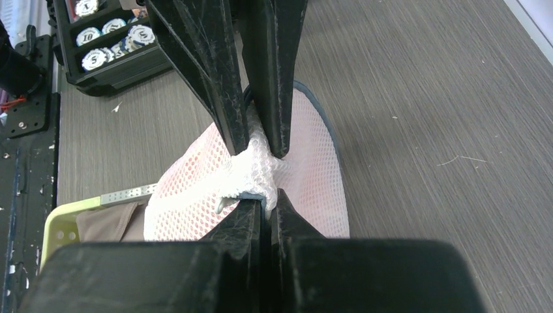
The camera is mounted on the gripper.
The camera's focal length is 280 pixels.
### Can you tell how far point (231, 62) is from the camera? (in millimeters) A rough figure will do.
It's 101 millimetres away.

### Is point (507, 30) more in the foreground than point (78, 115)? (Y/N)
Y.

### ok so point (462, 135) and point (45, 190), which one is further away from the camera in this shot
Point (45, 190).

